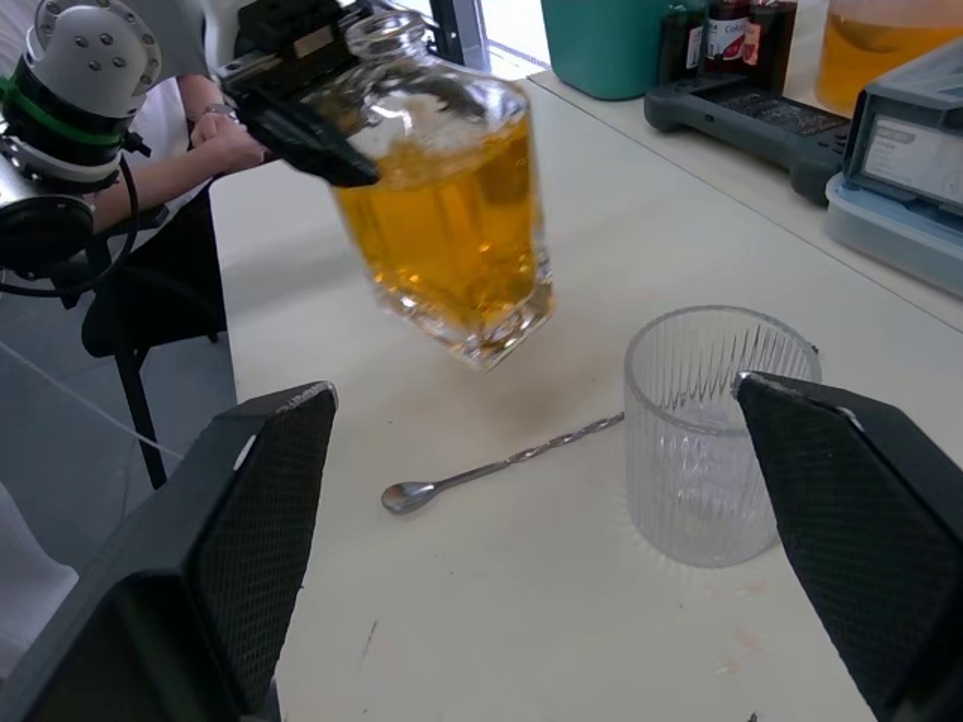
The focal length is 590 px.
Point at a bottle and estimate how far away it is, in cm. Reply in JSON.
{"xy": [771, 26], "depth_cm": 50.2}
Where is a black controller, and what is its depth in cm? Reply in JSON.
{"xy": [798, 136], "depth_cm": 43.6}
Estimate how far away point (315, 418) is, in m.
0.09
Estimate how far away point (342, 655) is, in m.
0.25
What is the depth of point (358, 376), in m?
0.38
